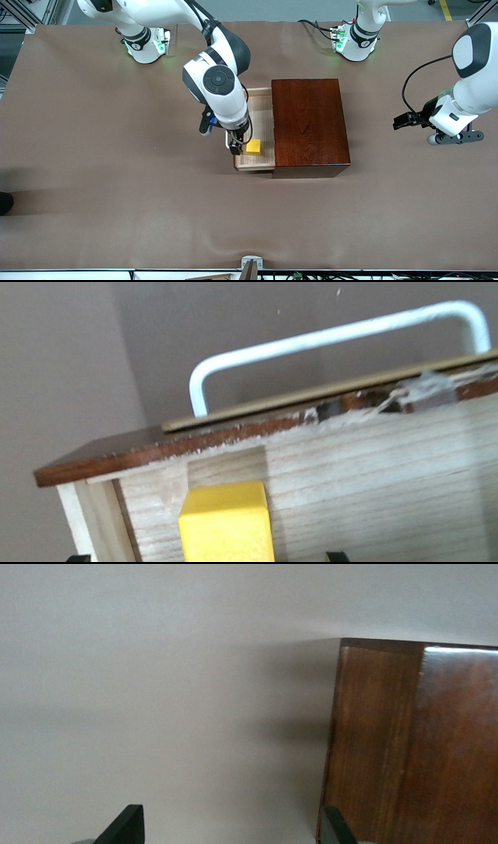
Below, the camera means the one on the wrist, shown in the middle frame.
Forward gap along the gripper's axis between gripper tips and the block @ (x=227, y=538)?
5.0 centimeters more.
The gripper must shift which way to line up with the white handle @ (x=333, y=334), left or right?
From what I can see, right.
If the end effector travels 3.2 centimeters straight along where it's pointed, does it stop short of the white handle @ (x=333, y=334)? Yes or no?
yes
